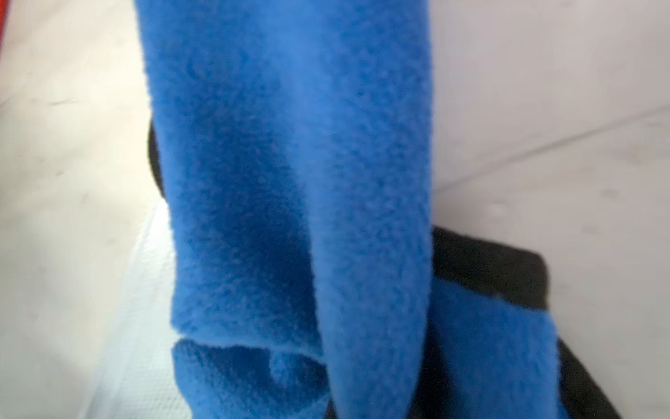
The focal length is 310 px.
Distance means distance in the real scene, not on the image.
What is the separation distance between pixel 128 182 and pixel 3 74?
0.10m

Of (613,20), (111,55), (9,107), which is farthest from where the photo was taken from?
(9,107)

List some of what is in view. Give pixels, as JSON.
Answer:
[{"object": "cloth", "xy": [290, 147]}]

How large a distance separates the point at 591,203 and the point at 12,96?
0.26m

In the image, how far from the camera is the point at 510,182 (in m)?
0.08

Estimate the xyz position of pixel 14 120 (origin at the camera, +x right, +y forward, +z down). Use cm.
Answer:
(-16.3, 17.7, -4.4)

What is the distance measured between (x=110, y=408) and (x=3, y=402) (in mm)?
110

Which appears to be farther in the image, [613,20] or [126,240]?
[126,240]

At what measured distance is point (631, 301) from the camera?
7.4cm

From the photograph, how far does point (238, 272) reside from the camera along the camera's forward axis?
0.09 metres

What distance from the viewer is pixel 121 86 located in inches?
5.49

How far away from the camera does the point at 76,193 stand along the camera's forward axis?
0.16 m

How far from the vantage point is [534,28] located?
0.235 ft

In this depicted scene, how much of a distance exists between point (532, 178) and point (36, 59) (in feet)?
0.72

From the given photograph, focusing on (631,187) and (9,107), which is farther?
(9,107)

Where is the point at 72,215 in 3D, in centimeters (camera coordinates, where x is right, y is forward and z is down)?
(-12.7, 16.8, 0.2)

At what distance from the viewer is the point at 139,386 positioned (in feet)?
0.55

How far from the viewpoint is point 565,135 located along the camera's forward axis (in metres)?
0.07
